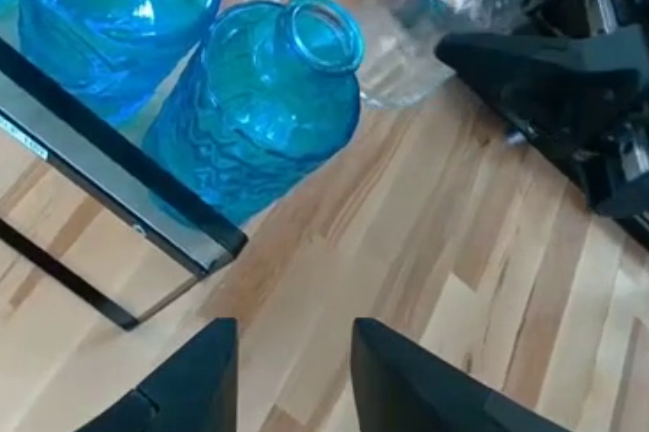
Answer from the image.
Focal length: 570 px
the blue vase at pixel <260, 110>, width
~5.6 centimeters
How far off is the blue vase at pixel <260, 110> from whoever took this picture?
~18.5 centimeters
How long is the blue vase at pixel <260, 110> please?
~8.4 centimeters
